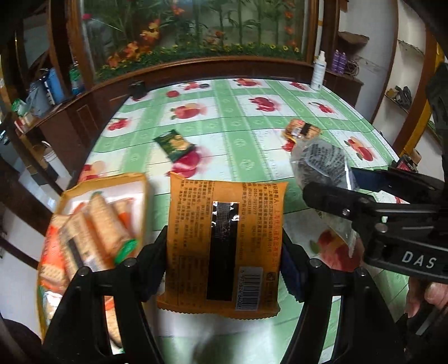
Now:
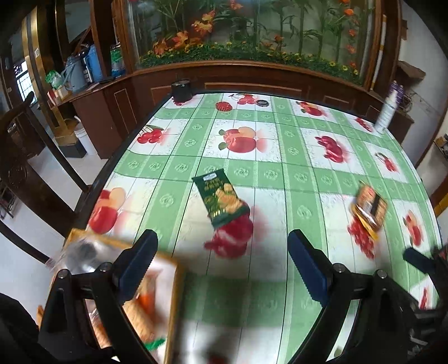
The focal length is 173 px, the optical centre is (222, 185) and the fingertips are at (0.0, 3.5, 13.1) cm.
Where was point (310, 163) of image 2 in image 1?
[244, 114]
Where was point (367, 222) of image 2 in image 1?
[299, 140]
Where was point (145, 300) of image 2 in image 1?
[124, 216]
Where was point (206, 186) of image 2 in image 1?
[163, 140]
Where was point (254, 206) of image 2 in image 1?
[200, 145]
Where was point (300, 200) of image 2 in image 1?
[236, 136]
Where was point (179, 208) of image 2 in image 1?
[144, 158]
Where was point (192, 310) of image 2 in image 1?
[161, 221]
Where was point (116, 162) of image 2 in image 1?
[92, 146]
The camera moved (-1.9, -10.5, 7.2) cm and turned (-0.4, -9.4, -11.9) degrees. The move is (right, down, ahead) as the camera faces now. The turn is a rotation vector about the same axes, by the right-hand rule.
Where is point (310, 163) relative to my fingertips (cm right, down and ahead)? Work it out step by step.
Match in image 1: (244, 114)
Lens distortion: too large to triangulate
Depth ≈ 28.3 cm
Right of the camera ≈ 16.1 cm
Down from the camera ≈ -3.9 cm
From the fingertips = (right, down, depth) − fingertips = (16.1, -3.9, 28.3) − (0.0, 3.5, 13.1) = (16.1, -7.4, 15.2) cm
Would the fingertips close on that exact spot? no
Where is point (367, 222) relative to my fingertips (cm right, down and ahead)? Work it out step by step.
Match in image 1: (299, 140)
Lens distortion: too large to triangulate
Depth ≈ 18.7 cm
Right of the camera ≈ 22.1 cm
Down from the camera ≈ 5.7 cm
From the fingertips = (right, down, depth) − fingertips = (22.1, 5.7, 18.7) − (0.0, 3.5, 13.1) = (22.1, 2.2, 5.6) cm
Would the fingertips close on that exact spot? no
